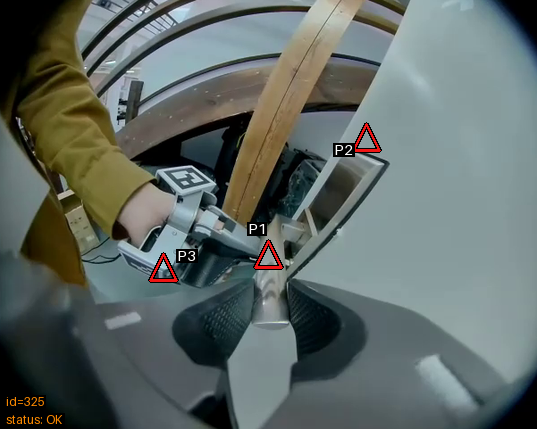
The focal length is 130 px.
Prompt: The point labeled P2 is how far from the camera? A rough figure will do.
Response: 5 inches

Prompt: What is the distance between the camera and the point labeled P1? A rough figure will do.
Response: 5 inches

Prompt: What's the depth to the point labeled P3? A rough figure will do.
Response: 4 inches

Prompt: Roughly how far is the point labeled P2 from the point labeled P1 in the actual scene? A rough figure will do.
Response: 7 inches

